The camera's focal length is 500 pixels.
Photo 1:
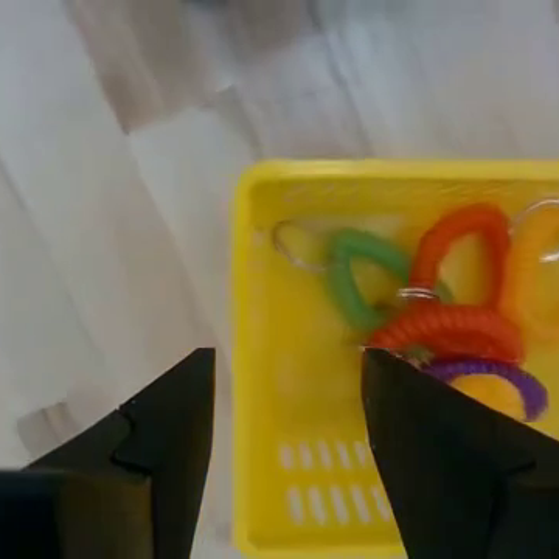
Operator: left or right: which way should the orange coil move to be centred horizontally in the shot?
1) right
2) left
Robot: 2
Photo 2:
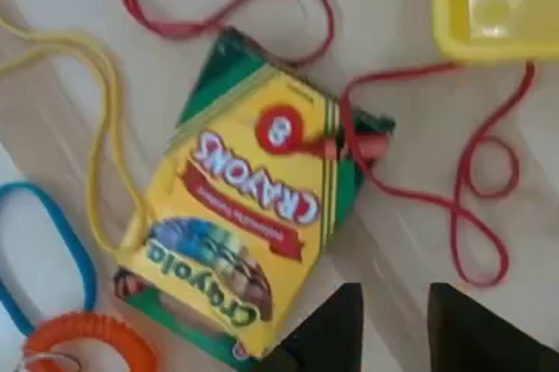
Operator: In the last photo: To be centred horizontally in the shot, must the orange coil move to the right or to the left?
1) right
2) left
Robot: 1
